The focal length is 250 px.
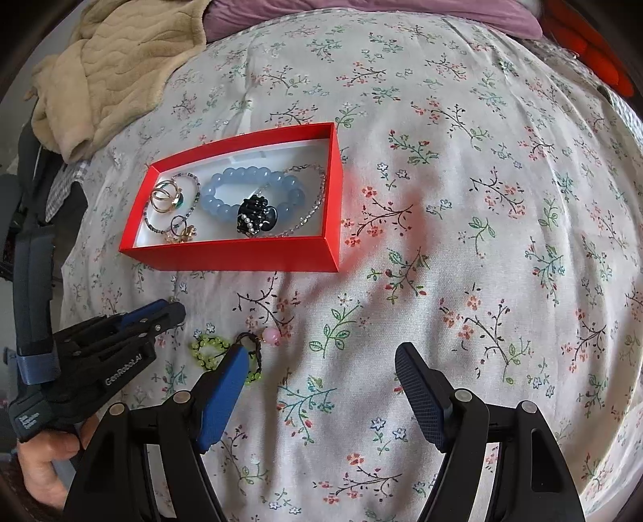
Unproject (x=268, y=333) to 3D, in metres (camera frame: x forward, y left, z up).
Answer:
(0.175, 0.039, -0.037)

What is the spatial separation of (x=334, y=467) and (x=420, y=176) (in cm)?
23.1

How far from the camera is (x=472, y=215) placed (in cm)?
15.9

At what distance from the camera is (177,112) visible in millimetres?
277

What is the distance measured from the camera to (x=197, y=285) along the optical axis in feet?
0.643

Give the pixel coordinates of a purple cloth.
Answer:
(375, 4)

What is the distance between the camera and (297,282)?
180 mm

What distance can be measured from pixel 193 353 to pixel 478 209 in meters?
0.261

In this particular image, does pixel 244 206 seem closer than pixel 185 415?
No

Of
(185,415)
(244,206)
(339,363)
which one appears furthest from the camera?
(339,363)

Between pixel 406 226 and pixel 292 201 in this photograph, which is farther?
pixel 406 226

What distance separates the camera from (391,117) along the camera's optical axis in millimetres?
197

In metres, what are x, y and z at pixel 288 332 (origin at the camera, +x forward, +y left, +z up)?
(0.172, 0.024, -0.035)

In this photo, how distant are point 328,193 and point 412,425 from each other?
0.155m

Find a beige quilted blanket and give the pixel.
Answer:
(120, 60)

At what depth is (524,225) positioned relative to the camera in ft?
0.487

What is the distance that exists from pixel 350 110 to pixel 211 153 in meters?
0.143

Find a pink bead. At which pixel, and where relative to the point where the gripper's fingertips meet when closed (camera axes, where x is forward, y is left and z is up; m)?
(271, 335), offset (0.045, 0.038, -0.002)

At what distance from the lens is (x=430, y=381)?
8.0 cm

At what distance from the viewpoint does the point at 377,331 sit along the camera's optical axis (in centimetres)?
15.7
